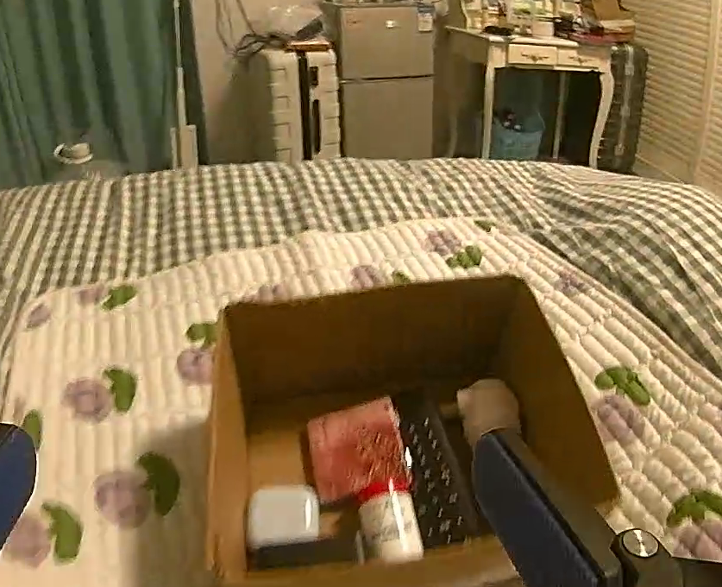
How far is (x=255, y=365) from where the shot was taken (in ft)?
1.258

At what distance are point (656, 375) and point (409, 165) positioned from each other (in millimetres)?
472

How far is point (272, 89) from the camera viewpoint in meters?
1.859

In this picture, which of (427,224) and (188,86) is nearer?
(427,224)

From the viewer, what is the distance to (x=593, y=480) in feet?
0.923

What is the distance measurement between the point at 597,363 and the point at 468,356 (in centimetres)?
11.5

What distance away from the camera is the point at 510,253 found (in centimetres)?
57.1

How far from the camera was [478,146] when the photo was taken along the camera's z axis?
2337 mm

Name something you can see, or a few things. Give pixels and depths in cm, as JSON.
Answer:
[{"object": "red-capped white bottle", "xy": [391, 521], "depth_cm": 32.2}, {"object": "black remote", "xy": [434, 487], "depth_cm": 35.2}, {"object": "pale blue earbud case", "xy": [283, 514], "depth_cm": 33.2}, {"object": "open cardboard box", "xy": [568, 379], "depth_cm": 32.0}, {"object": "red card case", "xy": [354, 445], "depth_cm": 37.5}]

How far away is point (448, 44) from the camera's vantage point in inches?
88.73

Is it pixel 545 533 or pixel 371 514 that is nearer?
pixel 545 533

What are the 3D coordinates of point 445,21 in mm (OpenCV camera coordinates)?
(447, -1257, 2251)

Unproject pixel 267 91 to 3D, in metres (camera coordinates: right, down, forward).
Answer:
(-0.337, -0.772, 1.911)

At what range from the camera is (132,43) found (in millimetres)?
1988

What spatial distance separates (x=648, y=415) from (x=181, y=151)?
2.181 meters

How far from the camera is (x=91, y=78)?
6.489 feet

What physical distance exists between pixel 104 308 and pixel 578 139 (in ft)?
8.688

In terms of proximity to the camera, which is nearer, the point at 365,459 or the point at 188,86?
the point at 365,459
